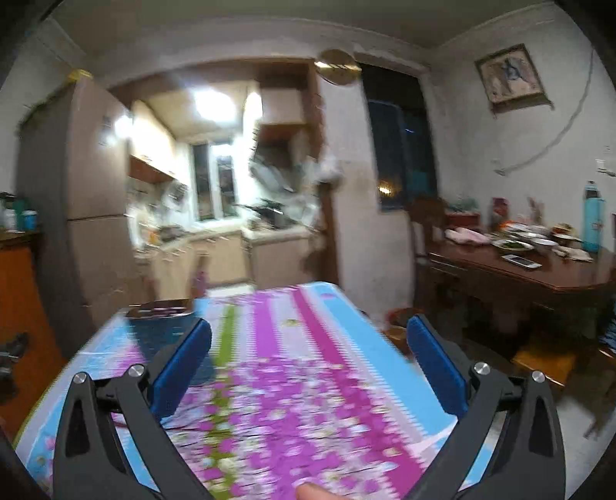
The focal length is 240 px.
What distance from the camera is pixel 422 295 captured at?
183.6cm

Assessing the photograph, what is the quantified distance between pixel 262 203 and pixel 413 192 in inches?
61.74

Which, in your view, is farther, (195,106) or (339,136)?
(195,106)

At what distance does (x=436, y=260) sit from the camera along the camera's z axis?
0.956 meters

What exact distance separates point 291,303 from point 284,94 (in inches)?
68.02

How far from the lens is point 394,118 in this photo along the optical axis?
171.3 centimetres

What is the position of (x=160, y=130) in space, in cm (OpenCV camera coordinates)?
(-184.0, -152.8, 219.2)

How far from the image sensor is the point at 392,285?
1.846 metres

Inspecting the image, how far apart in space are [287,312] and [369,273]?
49.25 inches

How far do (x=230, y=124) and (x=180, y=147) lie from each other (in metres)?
0.883

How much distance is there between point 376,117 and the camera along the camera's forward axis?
5.386 ft

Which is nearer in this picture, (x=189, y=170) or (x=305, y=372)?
(x=305, y=372)

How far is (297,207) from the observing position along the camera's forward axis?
2.498 metres

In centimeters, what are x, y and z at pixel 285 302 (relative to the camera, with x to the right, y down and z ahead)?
(-6.8, 13.8, 67.0)

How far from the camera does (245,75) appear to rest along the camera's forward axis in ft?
4.514

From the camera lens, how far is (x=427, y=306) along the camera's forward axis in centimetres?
178.9

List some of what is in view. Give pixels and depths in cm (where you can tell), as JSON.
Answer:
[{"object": "holder", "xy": [161, 319], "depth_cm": 30.3}, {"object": "wooden dining table", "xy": [540, 272]}]

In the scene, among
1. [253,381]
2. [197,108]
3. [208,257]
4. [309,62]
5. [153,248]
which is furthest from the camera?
[208,257]
